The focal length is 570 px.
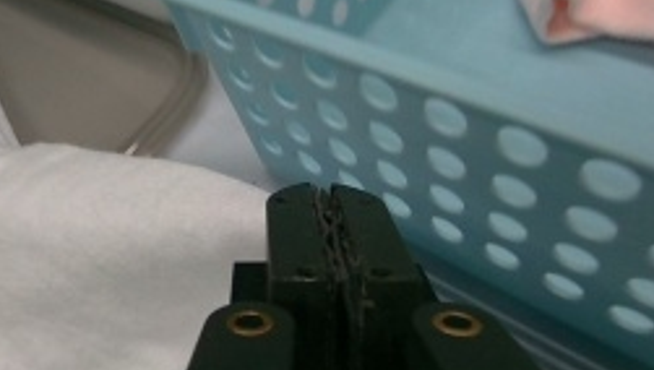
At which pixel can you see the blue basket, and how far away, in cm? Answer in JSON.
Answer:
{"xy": [504, 168], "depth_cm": 11.3}

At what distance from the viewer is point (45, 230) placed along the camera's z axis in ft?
0.495

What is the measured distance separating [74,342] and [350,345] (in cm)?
11.3

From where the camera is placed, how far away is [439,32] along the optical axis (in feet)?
0.720

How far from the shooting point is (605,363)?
145 millimetres

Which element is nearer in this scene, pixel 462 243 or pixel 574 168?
pixel 574 168

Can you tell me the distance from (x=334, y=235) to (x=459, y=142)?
37 millimetres

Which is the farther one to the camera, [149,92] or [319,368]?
[149,92]

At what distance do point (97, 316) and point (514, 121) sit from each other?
0.122 meters

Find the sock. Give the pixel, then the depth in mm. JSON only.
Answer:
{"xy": [61, 261], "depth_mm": 151}

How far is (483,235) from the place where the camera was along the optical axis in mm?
139

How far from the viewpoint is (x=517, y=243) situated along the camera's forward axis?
0.132 metres

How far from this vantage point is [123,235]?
140 mm

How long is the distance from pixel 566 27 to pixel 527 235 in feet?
0.339

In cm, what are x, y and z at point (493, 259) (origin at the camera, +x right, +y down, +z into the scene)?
(4.1, 1.8, 14.5)

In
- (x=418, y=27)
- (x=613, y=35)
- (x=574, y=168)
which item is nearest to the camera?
(x=574, y=168)

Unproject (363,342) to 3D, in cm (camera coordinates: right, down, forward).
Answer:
(0.5, 2.1, 7.6)

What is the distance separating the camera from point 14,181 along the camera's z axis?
0.530ft

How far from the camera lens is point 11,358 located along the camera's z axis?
0.521 ft
